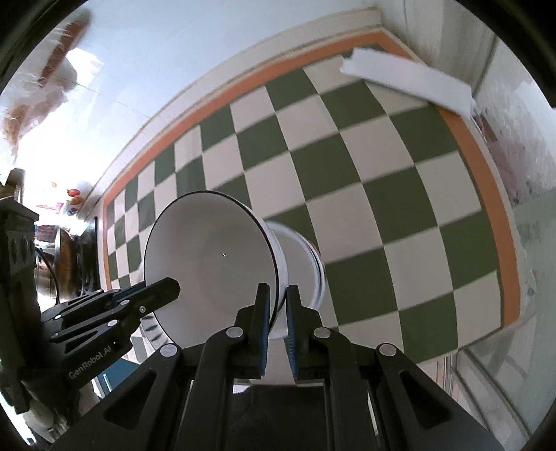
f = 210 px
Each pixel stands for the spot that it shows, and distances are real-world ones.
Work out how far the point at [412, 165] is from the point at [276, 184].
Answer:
174 mm
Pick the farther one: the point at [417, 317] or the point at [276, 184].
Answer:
The point at [276, 184]
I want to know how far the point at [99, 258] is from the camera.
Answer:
527 mm
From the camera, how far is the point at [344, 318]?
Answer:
225 mm
